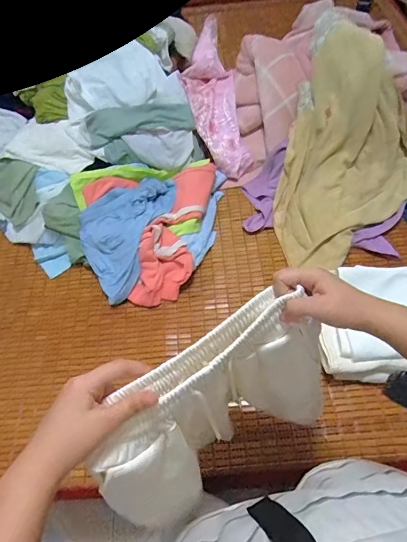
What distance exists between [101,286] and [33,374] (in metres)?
0.262

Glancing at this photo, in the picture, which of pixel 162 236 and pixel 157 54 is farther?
pixel 157 54

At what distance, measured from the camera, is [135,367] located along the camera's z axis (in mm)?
370

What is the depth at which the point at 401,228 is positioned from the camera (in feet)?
3.481

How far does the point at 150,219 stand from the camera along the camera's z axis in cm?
103.5

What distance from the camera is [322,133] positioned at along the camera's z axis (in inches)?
42.56

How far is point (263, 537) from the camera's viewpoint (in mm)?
389

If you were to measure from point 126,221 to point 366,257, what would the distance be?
0.634 m

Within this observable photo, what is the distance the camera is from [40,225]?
109.1 centimetres

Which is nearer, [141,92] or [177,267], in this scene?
[177,267]

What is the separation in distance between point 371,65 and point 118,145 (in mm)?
717

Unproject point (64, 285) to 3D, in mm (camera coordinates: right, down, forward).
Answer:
(-371, 39, 1037)

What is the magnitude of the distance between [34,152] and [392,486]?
114.4cm

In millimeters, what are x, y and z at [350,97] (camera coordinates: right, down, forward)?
(403, -477, 1066)

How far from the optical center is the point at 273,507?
43.0 centimetres

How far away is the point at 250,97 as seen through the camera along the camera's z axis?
1.164 metres

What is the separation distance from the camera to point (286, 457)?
0.780 m

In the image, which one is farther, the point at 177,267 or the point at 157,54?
the point at 157,54

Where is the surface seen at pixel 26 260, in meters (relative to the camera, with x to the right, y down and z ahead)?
(-0.505, -0.031, 1.106)

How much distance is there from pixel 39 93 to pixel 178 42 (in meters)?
0.451

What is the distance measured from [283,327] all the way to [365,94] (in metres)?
0.915
